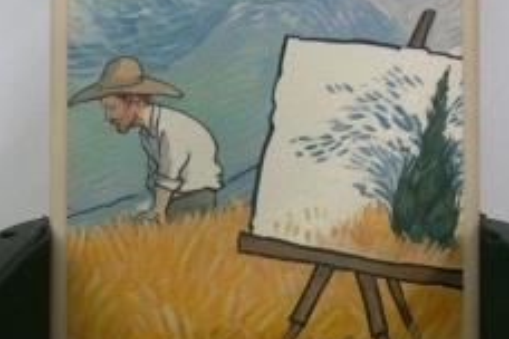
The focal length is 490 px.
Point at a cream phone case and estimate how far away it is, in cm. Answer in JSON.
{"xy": [266, 61], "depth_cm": 8.1}
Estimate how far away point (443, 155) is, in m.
0.08
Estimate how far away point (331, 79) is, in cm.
8.1
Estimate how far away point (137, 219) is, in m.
0.08
